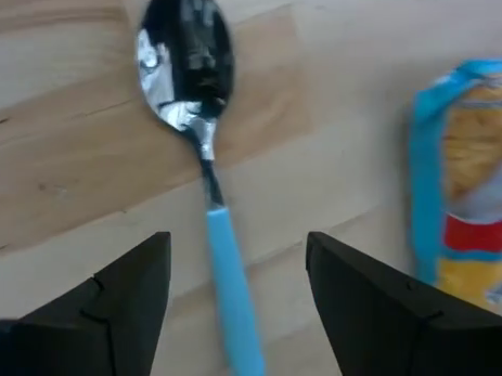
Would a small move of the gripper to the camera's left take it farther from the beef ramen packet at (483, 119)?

yes

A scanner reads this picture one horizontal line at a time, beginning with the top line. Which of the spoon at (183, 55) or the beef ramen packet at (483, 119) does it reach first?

the spoon

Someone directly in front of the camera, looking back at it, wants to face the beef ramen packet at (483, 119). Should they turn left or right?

left

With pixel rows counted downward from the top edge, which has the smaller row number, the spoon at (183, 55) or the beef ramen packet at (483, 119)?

the spoon

